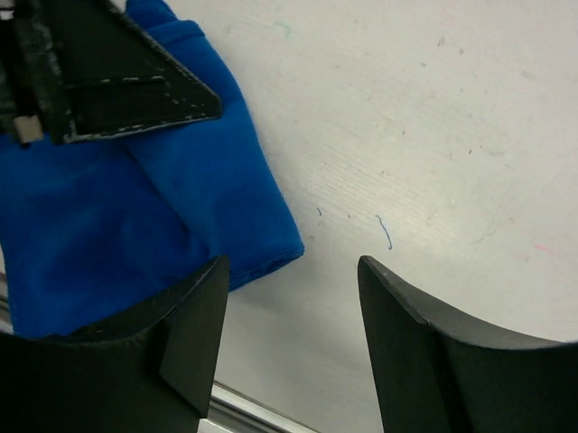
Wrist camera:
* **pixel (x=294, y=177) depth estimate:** 23.3 cm
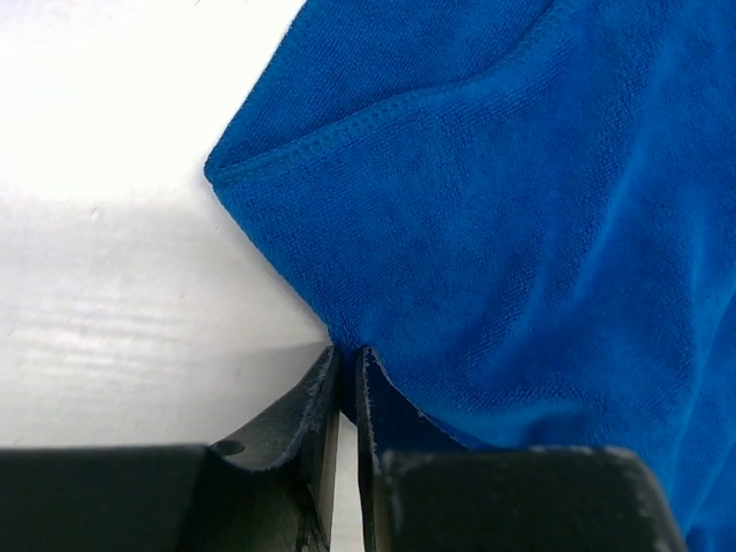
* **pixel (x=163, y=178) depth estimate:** 13.2 cm
